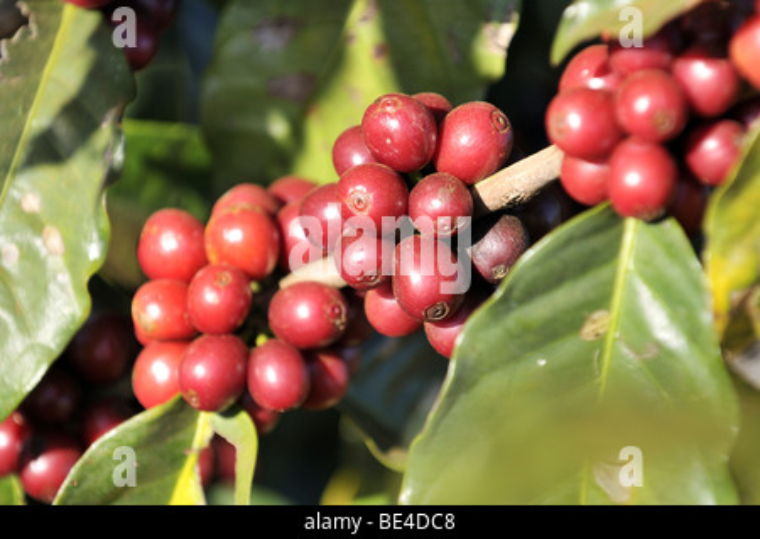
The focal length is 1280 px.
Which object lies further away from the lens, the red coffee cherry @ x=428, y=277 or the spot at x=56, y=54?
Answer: spot at x=56, y=54
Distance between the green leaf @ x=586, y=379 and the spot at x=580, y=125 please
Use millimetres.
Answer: 42
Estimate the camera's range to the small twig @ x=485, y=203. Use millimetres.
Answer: 210
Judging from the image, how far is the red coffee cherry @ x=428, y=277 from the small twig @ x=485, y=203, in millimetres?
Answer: 16
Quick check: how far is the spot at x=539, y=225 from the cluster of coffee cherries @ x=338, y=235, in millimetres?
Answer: 35
